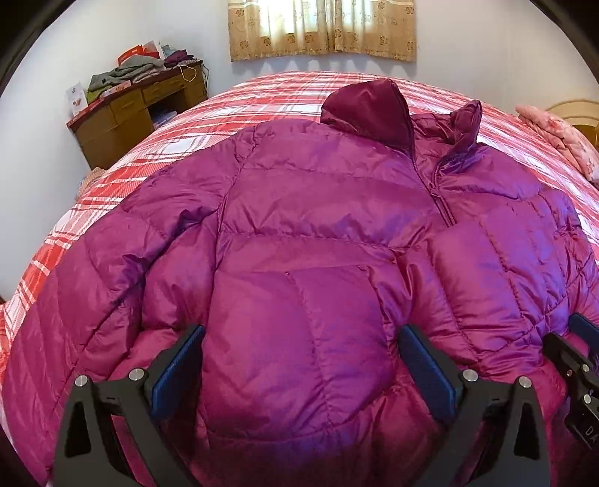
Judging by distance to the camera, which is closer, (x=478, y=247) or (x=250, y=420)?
(x=250, y=420)

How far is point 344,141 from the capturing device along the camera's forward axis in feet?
0.610

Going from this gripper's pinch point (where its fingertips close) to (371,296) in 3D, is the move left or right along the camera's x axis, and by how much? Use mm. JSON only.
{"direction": "right", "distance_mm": 31}

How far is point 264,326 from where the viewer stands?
0.085 meters

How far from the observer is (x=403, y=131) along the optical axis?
6.68 inches

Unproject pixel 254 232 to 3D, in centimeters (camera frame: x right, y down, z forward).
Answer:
(-2.6, -1.5, 12.8)

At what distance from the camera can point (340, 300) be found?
95mm

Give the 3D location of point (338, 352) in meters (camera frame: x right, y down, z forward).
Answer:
(0.014, 0.035, 0.081)

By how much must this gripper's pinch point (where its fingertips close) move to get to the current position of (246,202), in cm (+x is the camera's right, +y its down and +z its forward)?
(-3.4, -6.9, 0.5)

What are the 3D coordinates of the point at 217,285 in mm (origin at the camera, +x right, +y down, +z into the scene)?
(-40, 13, 104)

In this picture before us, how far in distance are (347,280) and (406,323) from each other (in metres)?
0.037

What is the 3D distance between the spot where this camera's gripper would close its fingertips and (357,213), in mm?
70

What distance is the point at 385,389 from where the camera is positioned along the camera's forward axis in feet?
0.260

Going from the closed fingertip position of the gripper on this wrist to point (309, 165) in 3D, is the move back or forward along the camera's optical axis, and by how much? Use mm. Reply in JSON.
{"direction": "forward", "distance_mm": 30}

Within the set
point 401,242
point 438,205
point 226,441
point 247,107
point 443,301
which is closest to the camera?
point 226,441

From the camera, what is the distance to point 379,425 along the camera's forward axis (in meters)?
0.067

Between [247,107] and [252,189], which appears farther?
[247,107]

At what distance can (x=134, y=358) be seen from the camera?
0.079 metres

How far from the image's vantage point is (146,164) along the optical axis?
0.800 ft

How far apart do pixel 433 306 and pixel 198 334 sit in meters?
0.107

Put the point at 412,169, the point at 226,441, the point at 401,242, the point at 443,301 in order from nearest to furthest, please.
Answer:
the point at 226,441, the point at 443,301, the point at 401,242, the point at 412,169

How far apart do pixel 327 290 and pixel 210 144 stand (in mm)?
259

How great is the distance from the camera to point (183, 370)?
75 millimetres

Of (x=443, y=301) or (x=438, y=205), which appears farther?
(x=438, y=205)

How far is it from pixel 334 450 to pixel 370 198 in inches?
5.38

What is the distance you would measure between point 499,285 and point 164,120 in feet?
6.363

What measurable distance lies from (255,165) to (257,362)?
0.445 feet
